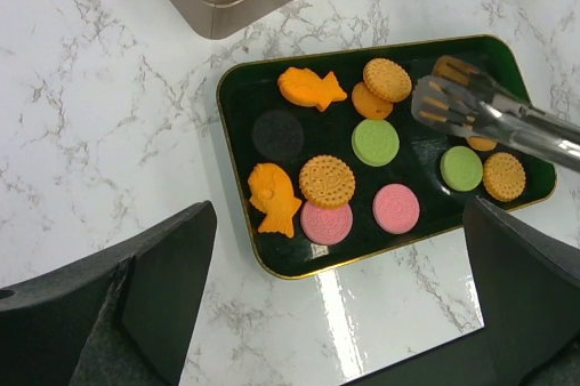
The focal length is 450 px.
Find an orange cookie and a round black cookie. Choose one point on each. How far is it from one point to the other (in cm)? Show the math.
Orange cookie: at (372, 107), depth: about 41.0 cm
Round black cookie: at (279, 136), depth: about 37.6 cm
Gap across the image: about 8.5 cm
Depth gap = 41.0 - 37.6 = 3.4 cm
Total distance = sqrt(gap across the image^2 + depth gap^2) = sqrt(8.5^2 + 3.4^2) = 9.2 cm
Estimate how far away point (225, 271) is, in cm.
35.0
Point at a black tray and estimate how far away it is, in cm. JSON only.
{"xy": [248, 91], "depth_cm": 38.8}
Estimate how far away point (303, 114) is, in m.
0.40
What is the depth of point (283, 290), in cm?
36.1
